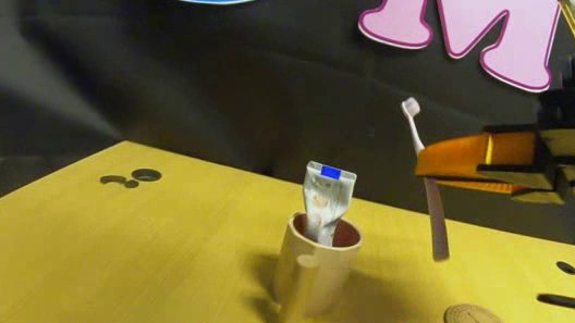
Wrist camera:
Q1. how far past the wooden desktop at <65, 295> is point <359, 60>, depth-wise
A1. 24.4 centimeters

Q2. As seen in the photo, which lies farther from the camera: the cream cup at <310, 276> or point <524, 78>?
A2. point <524, 78>

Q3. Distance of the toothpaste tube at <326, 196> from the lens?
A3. 30.1 centimeters

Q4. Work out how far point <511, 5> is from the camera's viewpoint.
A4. 42.5 centimeters

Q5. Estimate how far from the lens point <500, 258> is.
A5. 50.4 centimeters

